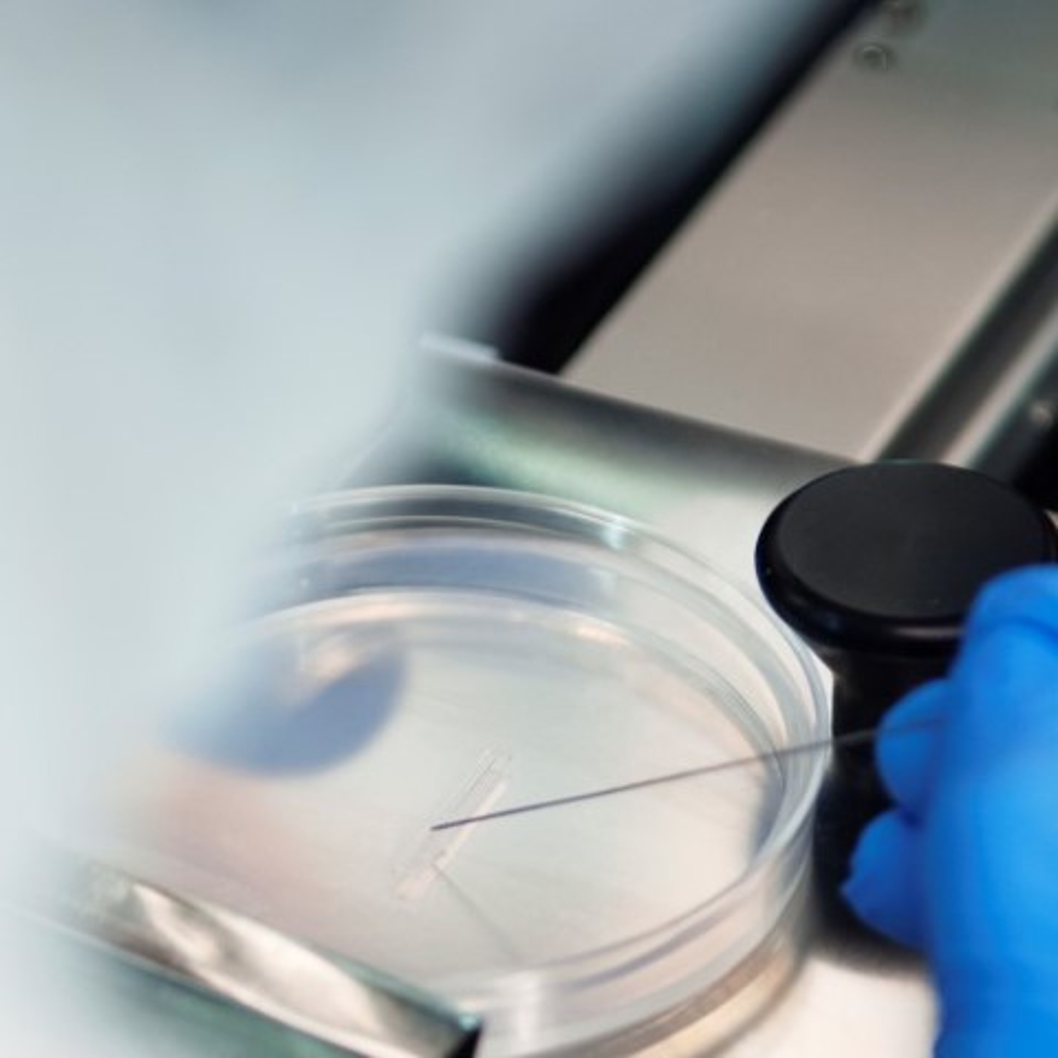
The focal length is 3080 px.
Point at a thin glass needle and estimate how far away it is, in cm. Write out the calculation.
Location: (699, 770)
Edges: (430, 827), (937, 721)
Apparent size = √((937 − 430)² + (827 − 721)²) = 518 px
Real size ≈ 6.1 cm
Distance from the camera = focal length × real size / apparent size = 3080 × 6.1 / 518 = 36.3 cm
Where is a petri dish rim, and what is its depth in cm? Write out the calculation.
Location: (666, 569)
Edges: (463, 486), (759, 882)
Apparent size = √((759 − 463)² + (882 − 486)²) = 494 px
Real size ≈ 6.5 cm
Distance from the camera = focal length × real size / apparent size = 3080 × 6.5 / 494 = 40.5 cm
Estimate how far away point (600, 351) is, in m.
0.46
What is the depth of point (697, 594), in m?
0.40
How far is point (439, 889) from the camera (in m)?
0.36
